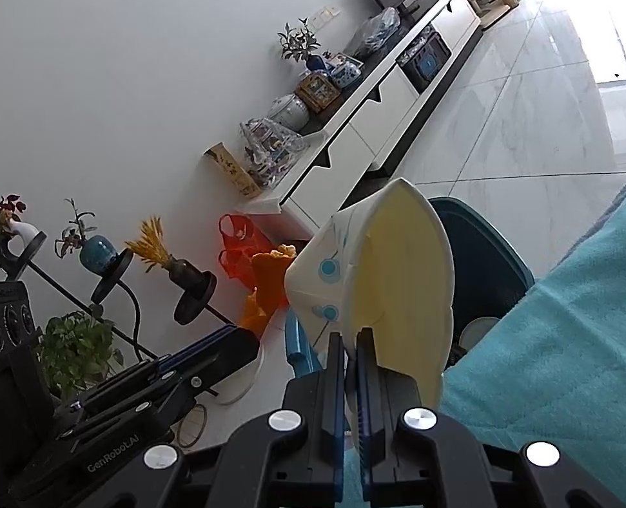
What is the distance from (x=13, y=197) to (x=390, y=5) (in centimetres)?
235.4

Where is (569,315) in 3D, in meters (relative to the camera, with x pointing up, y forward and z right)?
(-0.027, 0.140, 0.106)

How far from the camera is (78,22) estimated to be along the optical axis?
139.8 centimetres

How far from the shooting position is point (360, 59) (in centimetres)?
204.7

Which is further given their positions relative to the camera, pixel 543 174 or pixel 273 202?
pixel 273 202

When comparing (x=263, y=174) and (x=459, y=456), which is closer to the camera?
(x=459, y=456)

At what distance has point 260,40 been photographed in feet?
6.087

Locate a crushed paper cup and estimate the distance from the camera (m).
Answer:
[381, 278], 0.140 m

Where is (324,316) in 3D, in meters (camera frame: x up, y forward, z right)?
(-0.022, 0.137, 0.004)

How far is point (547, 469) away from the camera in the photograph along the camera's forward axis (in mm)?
59

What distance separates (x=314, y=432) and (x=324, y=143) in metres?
1.689

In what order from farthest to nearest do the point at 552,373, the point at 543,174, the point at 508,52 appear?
the point at 508,52, the point at 543,174, the point at 552,373

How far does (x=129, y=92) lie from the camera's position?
157.4 cm

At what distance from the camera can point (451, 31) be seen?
6.880 ft

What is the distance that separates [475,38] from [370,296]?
9.265ft

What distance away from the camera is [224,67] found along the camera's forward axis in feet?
5.835

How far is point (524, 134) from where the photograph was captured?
55.36 inches

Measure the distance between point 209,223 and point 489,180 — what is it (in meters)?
1.235
